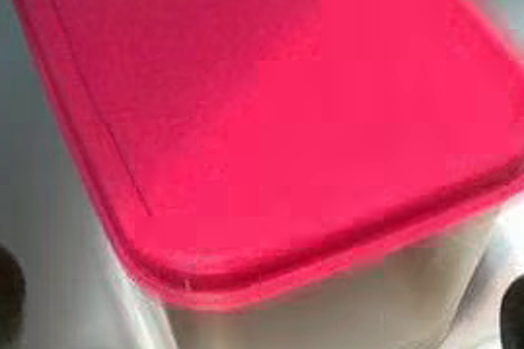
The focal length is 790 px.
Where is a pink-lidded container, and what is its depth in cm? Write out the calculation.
Pixel: (283, 100)
Endpoints: (89, 185), (483, 17)
Apparent span = √((483 − 89)² + (185 − 17)²) = 428 px
True span ≈ 5.5 cm
Distance from the camera = focal length × true span / apparent span = 790 × 5.5 / 428 = 10.2 cm
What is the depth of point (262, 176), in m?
0.093
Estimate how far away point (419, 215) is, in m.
0.089
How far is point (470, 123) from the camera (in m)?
0.093
